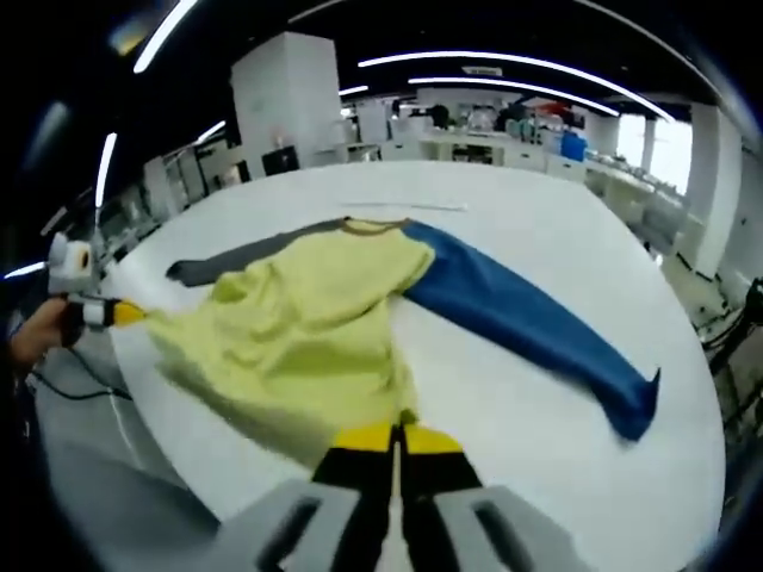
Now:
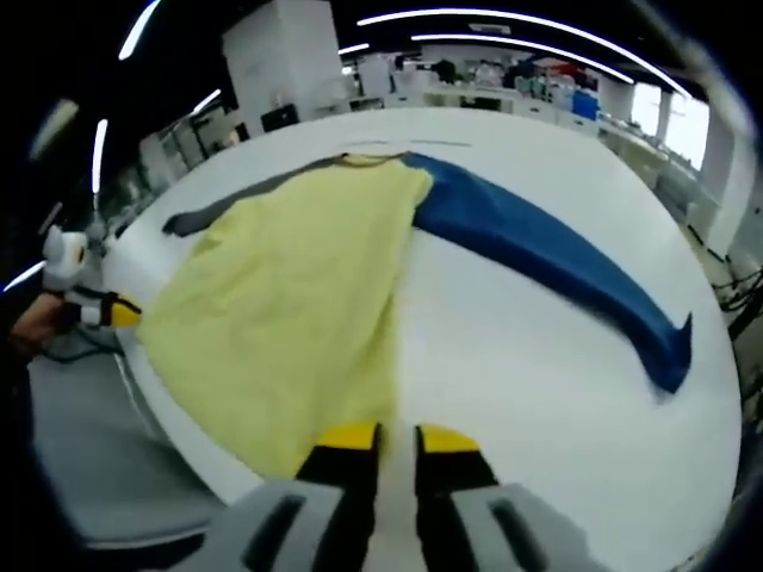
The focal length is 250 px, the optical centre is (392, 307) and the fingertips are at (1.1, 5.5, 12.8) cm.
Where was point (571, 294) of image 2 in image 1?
[545, 363]
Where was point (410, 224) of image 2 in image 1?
[406, 296]
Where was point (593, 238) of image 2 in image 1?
[571, 305]
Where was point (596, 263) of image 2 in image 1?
[569, 329]
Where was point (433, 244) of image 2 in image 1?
[425, 317]
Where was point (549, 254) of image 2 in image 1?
[527, 326]
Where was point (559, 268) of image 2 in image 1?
[534, 338]
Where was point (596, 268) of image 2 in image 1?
[571, 336]
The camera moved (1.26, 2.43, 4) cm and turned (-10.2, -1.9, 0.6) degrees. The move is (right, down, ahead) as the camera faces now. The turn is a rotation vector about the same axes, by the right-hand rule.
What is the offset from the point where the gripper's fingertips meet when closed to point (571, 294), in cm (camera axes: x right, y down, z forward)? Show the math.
In image 1: (545, 363)
Lens distortion: too large to triangulate
Depth ≈ 15.7 cm
Right of the camera ≈ 13.8 cm
Down from the camera ≈ -1.0 cm
From the fingertips = (right, down, depth) − fingertips = (13.8, -1.0, 15.7) − (1.1, 5.5, 12.8) = (12.7, -6.5, 2.9) cm
Would closing now pinch that exact spot? no
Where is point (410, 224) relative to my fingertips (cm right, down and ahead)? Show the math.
In image 1: (406, 296)
Lens distortion: too large to triangulate
Depth ≈ 21.7 cm
Right of the camera ≈ 1.6 cm
Down from the camera ≈ -7.5 cm
From the fingertips = (right, down, depth) − fingertips = (1.6, -7.5, 21.7) − (1.1, 5.5, 12.8) = (0.5, -13.0, 8.9) cm
Would closing now pinch that exact spot? no
